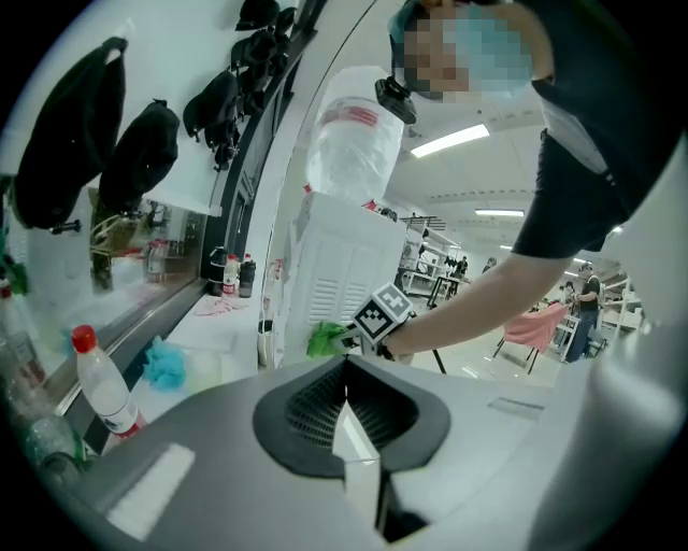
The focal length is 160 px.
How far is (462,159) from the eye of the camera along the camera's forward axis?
6.939 ft

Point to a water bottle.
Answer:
(349, 146)

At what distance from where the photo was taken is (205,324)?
1.479 ft

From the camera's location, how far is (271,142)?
1.449 m

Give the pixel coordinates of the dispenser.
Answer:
[333,268]

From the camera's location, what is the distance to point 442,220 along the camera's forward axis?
4983 mm

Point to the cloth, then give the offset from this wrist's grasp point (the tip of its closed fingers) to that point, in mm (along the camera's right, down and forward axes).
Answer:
(325, 339), offset (-52, 99, 255)

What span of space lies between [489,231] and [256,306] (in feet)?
20.781

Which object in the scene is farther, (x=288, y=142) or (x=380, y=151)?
(x=288, y=142)

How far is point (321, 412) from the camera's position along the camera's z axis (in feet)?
0.248

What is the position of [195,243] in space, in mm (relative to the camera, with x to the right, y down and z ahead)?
(-762, -159, 651)

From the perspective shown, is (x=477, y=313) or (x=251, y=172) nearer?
(x=477, y=313)

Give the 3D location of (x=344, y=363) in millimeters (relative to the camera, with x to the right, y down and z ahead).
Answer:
(1, 58, 97)

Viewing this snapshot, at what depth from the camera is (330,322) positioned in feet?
1.250

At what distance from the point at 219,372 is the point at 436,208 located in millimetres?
5608

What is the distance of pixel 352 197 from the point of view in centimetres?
38.6

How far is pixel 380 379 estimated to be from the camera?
0.073 m

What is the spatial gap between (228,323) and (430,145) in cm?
289.0

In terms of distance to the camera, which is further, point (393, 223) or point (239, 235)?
point (239, 235)

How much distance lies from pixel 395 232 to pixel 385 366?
1.222 ft
